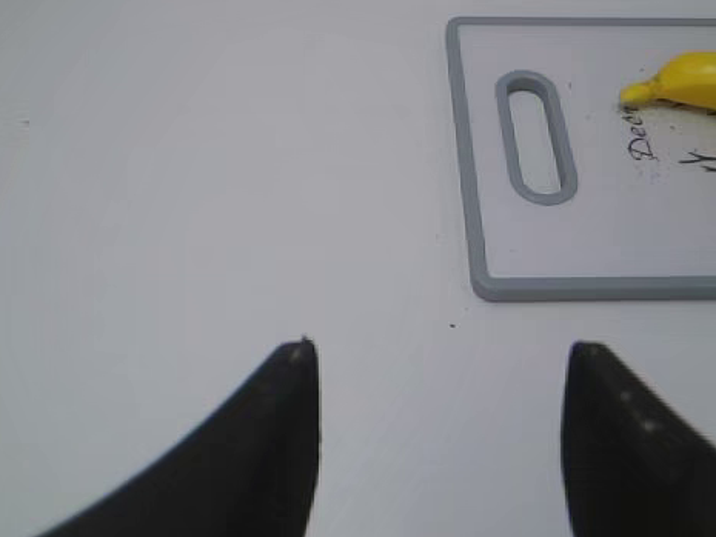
Fingertips: closer than 80 cm to the cutting board located at <661, 202>?
yes

